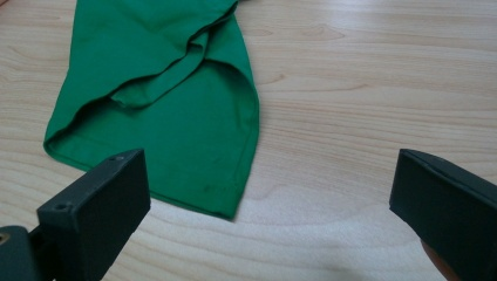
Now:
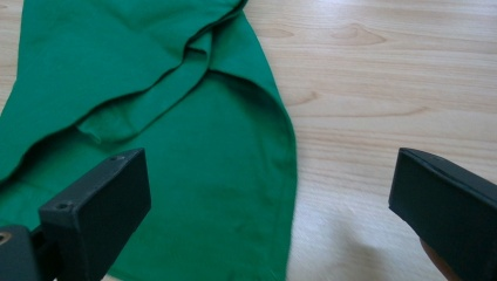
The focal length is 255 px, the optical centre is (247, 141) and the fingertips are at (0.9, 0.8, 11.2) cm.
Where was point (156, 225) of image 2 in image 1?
[159, 159]
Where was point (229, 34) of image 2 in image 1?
[221, 33]
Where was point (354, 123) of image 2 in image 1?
[308, 96]
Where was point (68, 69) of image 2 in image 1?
[104, 60]
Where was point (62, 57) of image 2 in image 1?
[100, 52]
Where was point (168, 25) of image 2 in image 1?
[176, 27]
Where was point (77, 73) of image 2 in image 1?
[111, 62]
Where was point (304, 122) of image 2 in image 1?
[271, 95]
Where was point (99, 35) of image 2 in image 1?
[126, 36]
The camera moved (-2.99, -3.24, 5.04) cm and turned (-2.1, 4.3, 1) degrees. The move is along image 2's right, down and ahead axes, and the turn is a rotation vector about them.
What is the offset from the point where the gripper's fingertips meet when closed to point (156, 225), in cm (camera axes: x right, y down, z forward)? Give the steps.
Same point in image 1: (159, 159)
Lens distortion: small
Corrected for the turn = (159, 159) rotated by (2.1, -4.3, -1) degrees = (137, 152)
Shift in y = 152 − 225 = -73 px
Pixels from centre = 152 − 141 = 11 px
Depth = (focal length × move down − pixels from centre × move ahead) / shift = (255 × (-3.24) − 11 × 5.04) / (-73) = (-826.2 − 55.44) / (-73) = -881.64 / (-73) = 12.1 cm
Right of the camera = (x − centre x) × depth / focal length = (156 − 247) × 12.1 / 255 = -4.3 cm
Down from the camera = (y − centre y) × depth / focal length = (225 − 141) × 12.1 / 255 = 4.0 cm
From the fingertips = (right, down, depth) − fingertips = (-4.3, 4.0, 12.1) − (0.9, 0.8, 11.2) = (-5.2, 3.2, 0.9) cm
Between the fingers? no
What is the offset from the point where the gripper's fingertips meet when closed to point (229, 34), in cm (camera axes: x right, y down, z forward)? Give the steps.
Same point in image 1: (221, 33)
Lens distortion: small
Corrected for the turn = (221, 33) rotated by (2.1, -4.3, -1) degrees = (199, 21)
Shift in x = 199 − 229 = -30 px
Pixels from centre = 199 − 247 = -48 px
Depth = (focal length × move right − pixels from centre × move ahead) / shift = (255 × (-2.99) − (-48) × 5.04) / (-30) = (-762.45 − (-241.92)) / (-30) = -520.53 / (-30) = 17.4 cm
Right of the camera = (x − centre x) × depth / focal length = (229 − 247) × 17.4 / 255 = -1.2 cm
Down from the camera = (y − centre y) × depth / focal length = (34 − 141) × 17.4 / 255 = -7.3 cm
From the fingertips = (right, down, depth) − fingertips = (-1.2, -7.3, 17.4) − (0.9, 0.8, 11.2) = (-2.1, -8.1, 6.2) cm
Between the fingers? no
